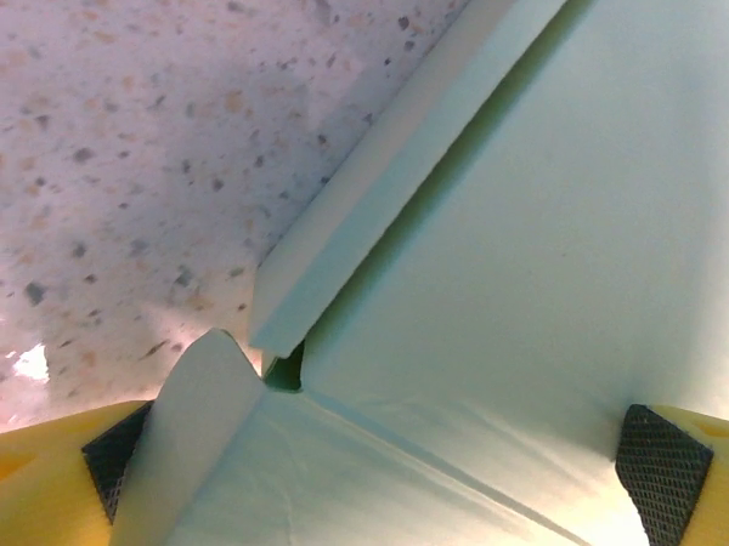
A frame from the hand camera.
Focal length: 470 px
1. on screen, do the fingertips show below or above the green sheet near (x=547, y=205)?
below
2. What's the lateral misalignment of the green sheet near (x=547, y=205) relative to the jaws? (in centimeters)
2.4 cm right
